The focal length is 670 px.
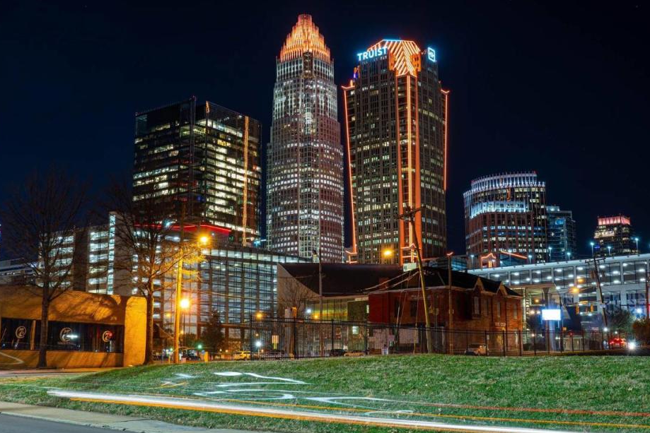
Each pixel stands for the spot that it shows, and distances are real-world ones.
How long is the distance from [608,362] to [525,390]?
3.69 metres

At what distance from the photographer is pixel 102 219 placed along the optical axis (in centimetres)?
5048

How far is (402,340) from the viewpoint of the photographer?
5577 cm

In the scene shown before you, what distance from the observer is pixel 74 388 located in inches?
932

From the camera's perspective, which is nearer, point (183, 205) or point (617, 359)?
point (617, 359)

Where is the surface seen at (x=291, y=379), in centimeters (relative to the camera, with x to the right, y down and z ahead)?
(-107, 526, 2164)

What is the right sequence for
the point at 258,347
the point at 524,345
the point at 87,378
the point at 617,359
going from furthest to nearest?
the point at 524,345, the point at 258,347, the point at 87,378, the point at 617,359

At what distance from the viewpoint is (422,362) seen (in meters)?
21.7

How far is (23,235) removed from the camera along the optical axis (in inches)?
1882

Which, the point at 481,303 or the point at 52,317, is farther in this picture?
the point at 481,303

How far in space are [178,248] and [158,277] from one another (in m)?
2.45

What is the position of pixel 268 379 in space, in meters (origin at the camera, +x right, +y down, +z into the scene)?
(-1.86, 5.38, 22.14)

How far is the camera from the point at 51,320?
4693 cm

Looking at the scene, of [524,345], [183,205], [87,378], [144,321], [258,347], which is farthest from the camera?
[524,345]

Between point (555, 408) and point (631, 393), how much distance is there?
1.82 meters

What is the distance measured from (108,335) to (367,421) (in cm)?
3956

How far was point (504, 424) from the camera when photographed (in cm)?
1331

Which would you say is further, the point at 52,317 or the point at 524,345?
the point at 524,345

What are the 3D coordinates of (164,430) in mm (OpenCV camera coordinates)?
(-3604, 4813, 15133)

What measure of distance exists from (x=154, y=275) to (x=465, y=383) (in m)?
28.8

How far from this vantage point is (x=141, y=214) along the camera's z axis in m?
44.8

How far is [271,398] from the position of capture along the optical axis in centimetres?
1864

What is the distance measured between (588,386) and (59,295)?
1543 inches
